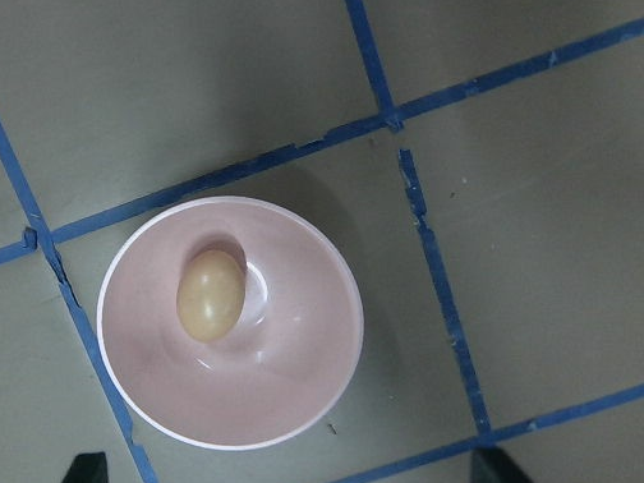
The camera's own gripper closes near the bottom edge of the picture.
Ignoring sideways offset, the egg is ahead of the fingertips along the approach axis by 20.9cm.
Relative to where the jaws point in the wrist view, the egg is 1.7cm up.
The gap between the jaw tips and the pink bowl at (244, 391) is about 22.0cm.
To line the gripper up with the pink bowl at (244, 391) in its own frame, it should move 0.9cm to the left and 5.4cm down.
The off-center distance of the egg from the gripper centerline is 2.8cm to the left.
